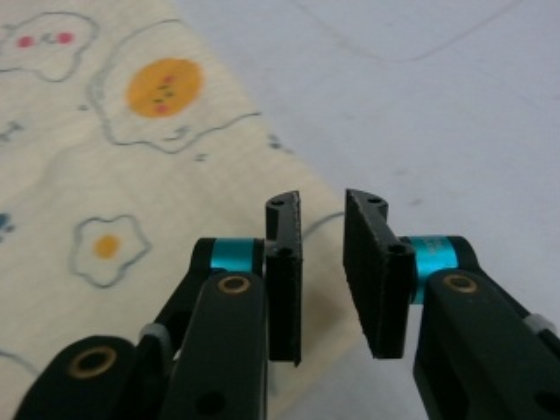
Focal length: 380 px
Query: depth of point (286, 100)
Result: 17.6 cm
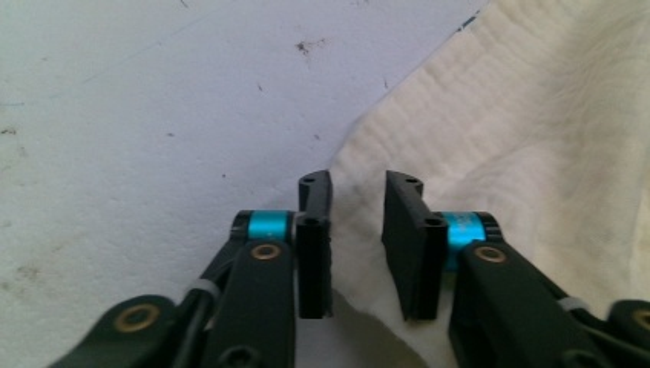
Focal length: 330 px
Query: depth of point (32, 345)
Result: 9.8 cm
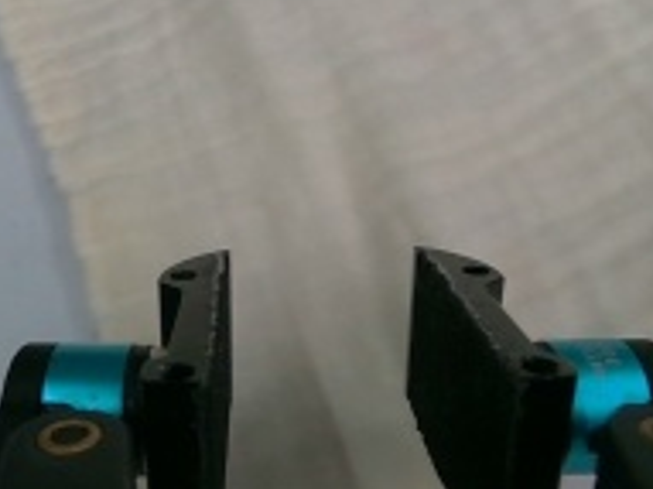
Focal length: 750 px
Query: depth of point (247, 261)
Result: 12.8 cm
